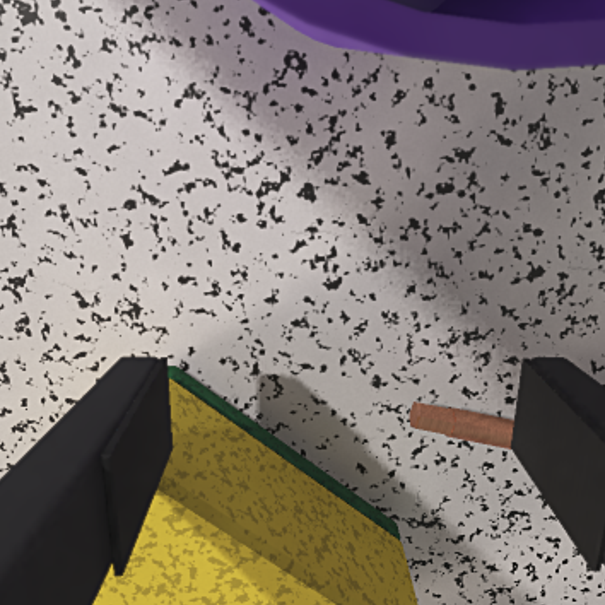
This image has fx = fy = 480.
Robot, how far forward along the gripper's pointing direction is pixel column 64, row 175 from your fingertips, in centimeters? approx. 3.5 centimeters
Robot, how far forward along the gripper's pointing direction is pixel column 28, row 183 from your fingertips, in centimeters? approx. 3.5 centimeters
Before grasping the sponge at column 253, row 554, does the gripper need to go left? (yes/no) yes
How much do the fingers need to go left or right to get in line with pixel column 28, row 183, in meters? left by 0.078 meters
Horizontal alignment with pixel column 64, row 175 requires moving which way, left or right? left
